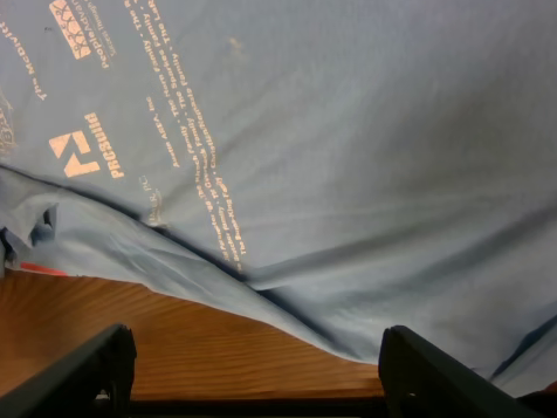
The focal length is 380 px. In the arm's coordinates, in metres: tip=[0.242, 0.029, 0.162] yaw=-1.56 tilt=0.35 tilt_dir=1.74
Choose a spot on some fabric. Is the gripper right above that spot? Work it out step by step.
Fabric: at (336, 164)
Where the gripper would land: (351, 141)
Offset right in the image ≈ -0.008 m
Offset up in the image ≈ -0.017 m
Image right, in the arm's axes = (cos(yaw), sin(yaw)) = (cos(-1.56), sin(-1.56)) = (0.011, -1.000)
Image up, in the arm's axes = (-sin(yaw), cos(yaw)) = (1.000, 0.011)
Move = offset right × image right + offset up × image up = -0.008 × (0.011, -1.000) + (-0.017) × (1.000, 0.011) = (-0.017, 0.008) m
Goal = tip + move = (0.242, 0.029) + (-0.017, 0.008) = (0.225, 0.037) m
Length of the move = √((-0.017)² + 0.008²) = 0.019 m
Lined up (within 0.02 m)? 0.019 < 0.02, so yes
